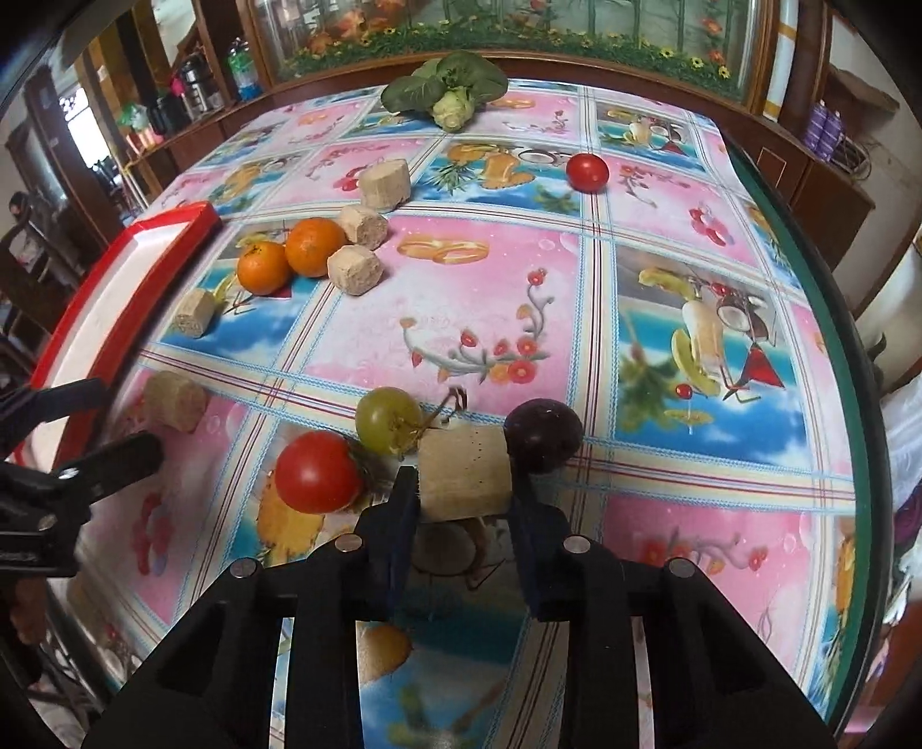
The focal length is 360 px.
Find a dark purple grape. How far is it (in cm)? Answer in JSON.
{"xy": [541, 435], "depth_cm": 11.4}
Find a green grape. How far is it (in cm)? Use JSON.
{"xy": [387, 420], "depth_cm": 11.7}
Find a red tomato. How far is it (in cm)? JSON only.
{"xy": [317, 472], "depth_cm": 10.8}
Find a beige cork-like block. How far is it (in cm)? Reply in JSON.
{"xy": [464, 475], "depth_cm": 10.3}
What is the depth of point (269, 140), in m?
0.363
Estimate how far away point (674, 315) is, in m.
0.159
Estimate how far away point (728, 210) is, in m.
0.212
